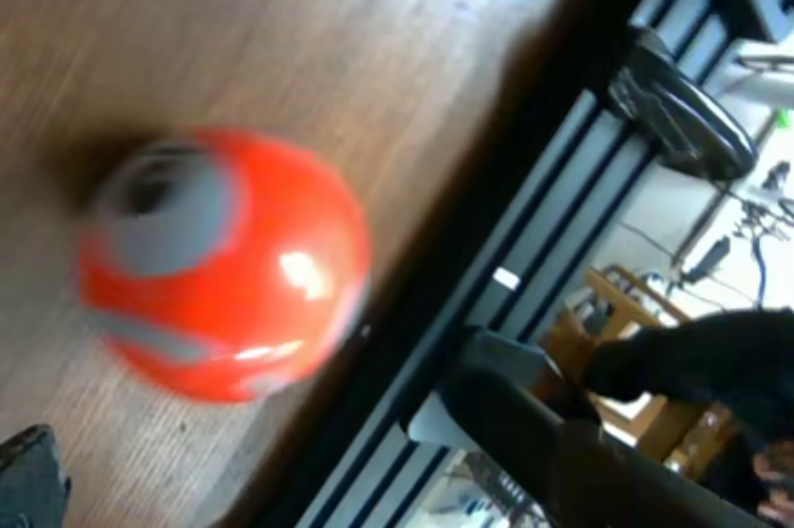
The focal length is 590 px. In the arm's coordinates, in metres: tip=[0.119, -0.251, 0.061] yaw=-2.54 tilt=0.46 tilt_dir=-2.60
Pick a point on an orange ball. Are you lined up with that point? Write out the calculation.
Orange ball: pixel (226, 254)
Where the gripper would land: (259, 373)
Error right in the image ≈ -0.003 m
Error up in the image ≈ 0.025 m
Image right, in the arm's axes = (cos(yaw), sin(yaw)) = (cos(-2.54), sin(-2.54)) = (-0.824, -0.566)
Image up, in the arm's axes = (-sin(yaw), cos(yaw)) = (0.566, -0.824)
Move = error right × image right + error up × image up = -0.003 × (-0.824, -0.566) + 0.025 × (0.566, -0.824) = (0.017, -0.019) m
Goal = tip + move = (0.119, -0.251) + (0.017, -0.019) = (0.136, -0.270) m
Length of the move = √(0.017² + (-0.019)²) = 0.025 m
Lined up (within 0.02 m)? 0.025 ≥ 0.02, so no
